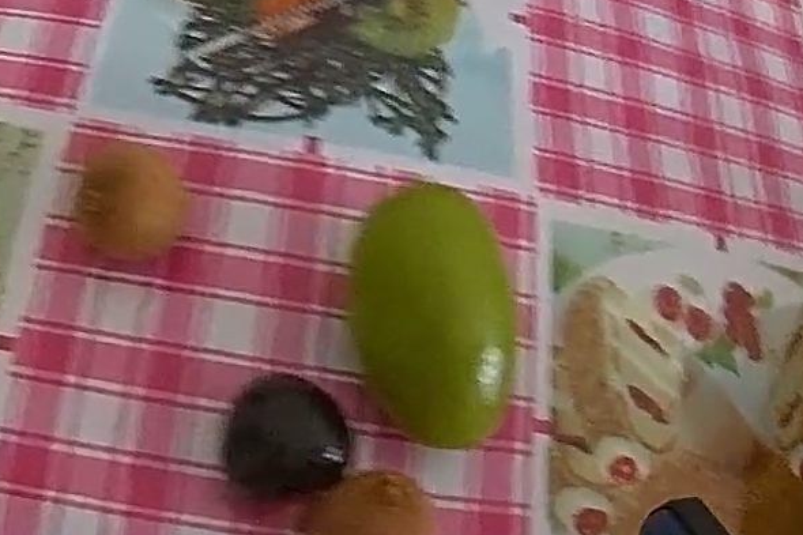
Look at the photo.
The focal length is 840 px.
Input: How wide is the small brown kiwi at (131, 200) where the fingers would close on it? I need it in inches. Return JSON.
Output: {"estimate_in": 1.0}
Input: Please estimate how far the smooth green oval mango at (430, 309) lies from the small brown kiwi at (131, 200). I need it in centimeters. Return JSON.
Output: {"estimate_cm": 6.5}
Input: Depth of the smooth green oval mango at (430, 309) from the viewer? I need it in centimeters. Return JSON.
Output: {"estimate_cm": 16.4}
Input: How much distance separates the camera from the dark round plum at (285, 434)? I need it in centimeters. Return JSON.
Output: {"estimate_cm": 16.0}
